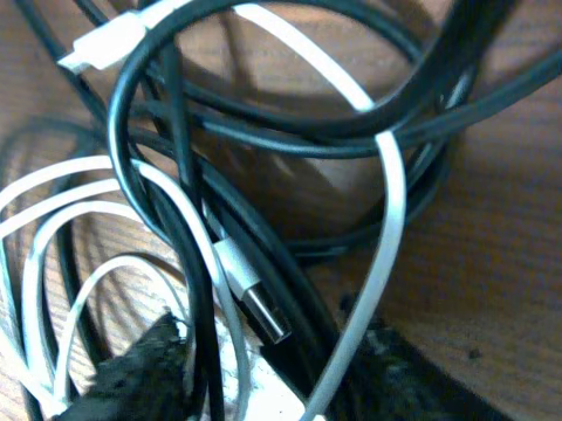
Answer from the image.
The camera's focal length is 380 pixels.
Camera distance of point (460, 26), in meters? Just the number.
0.085

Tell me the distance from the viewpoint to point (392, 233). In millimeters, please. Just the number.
80

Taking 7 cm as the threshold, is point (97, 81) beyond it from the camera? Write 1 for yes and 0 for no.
1

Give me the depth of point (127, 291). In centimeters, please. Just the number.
12.6

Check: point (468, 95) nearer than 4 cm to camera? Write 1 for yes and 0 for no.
0

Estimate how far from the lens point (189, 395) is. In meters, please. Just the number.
0.083

